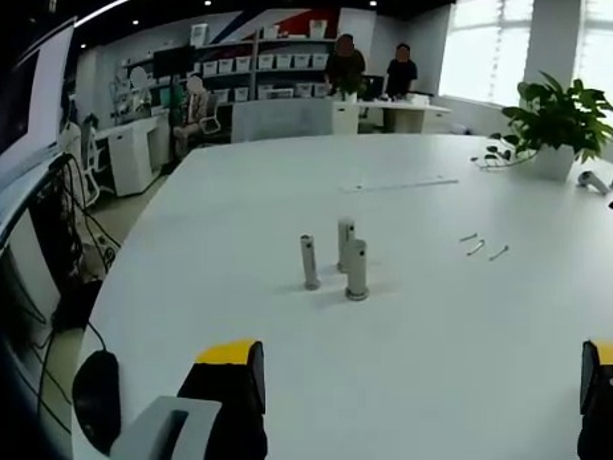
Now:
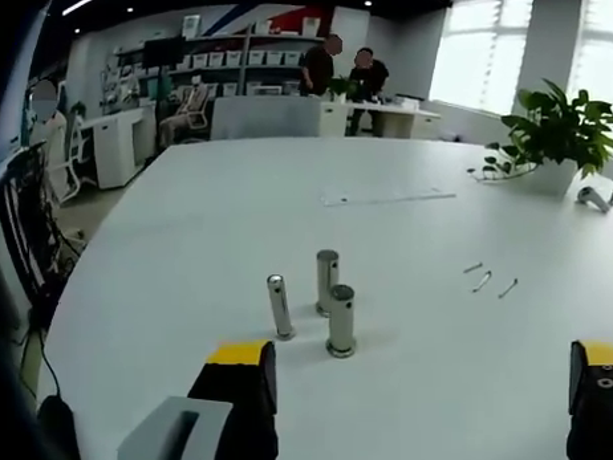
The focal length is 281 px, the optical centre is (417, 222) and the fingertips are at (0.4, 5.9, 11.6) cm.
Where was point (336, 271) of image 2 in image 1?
[353, 233]
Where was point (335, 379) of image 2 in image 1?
[351, 318]
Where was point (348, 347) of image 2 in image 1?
[362, 292]
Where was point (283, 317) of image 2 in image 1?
[311, 271]
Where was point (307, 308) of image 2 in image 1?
[329, 267]
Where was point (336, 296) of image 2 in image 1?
[352, 246]
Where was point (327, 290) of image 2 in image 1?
[345, 248]
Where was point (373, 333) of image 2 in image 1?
[384, 285]
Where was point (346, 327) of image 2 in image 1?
[360, 273]
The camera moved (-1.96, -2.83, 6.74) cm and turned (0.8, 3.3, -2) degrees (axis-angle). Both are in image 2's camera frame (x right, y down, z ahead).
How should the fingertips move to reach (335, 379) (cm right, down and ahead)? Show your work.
Match in image 1: (351, 318)
Lens distortion: too large to triangulate
Depth ≈ 18.8 cm
Right of the camera ≈ -6.5 cm
Down from the camera ≈ 12.3 cm
Offset = (right, down, depth) - fingertips = (-6.5, 12.3, 18.8) - (0.4, 5.9, 11.6) = (-6.9, 6.4, 7.2) cm
If I closed now, would that point be between the fingertips? no
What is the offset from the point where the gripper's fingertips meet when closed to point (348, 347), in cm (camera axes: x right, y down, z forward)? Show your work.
Match in image 1: (362, 292)
Lens distortion: too large to triangulate
Depth ≈ 21.2 cm
Right of the camera ≈ -5.8 cm
Down from the camera ≈ 10.4 cm
Offset = (right, down, depth) - fingertips = (-5.8, 10.4, 21.2) - (0.4, 5.9, 11.6) = (-6.2, 4.5, 9.6) cm
If I closed now, would that point be between the fingertips? no
